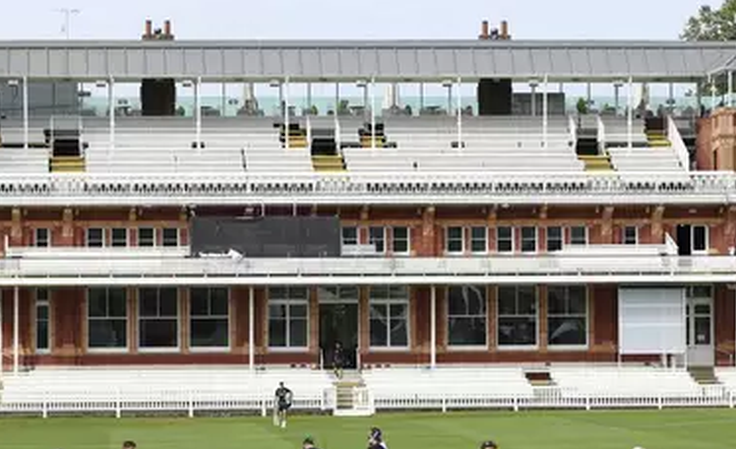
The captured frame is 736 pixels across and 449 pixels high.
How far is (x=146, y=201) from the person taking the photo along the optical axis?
76.8 metres

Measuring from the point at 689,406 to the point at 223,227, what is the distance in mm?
18744

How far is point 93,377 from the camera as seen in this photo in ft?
226

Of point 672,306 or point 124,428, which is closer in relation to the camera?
point 124,428

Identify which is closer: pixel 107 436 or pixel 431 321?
pixel 107 436

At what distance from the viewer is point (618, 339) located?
78.2 metres

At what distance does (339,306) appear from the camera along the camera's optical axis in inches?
3096

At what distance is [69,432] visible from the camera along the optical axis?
195 feet

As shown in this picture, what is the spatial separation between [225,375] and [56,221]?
11.8 meters

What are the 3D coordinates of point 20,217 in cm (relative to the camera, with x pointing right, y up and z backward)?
(-1321, 26, -7734)

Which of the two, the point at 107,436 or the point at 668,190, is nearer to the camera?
the point at 107,436

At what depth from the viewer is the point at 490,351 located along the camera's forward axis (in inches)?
3102

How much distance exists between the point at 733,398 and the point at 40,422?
75.5ft

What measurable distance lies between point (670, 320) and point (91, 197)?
73.4 feet

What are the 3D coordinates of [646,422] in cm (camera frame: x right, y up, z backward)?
(832, -591, -6106)

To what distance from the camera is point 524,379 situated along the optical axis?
69.7 meters

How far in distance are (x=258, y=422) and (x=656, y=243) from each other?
2295 centimetres

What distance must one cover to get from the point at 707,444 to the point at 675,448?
1.53 meters

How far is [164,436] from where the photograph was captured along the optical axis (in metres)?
57.3

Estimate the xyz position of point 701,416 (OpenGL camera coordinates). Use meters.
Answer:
(10.38, -5.97, -63.59)

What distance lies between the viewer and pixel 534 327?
3118 inches
